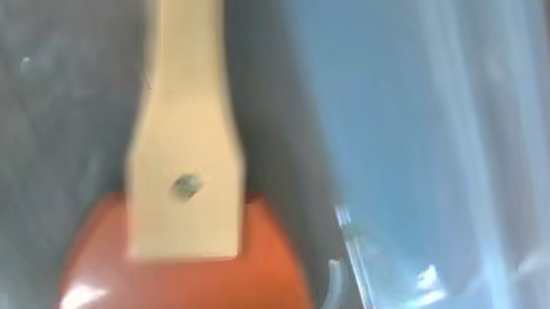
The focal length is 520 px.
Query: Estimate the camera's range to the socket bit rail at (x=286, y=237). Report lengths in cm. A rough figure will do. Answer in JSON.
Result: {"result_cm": null}
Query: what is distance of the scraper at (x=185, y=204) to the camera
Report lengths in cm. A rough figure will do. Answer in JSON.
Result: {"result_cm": 17}
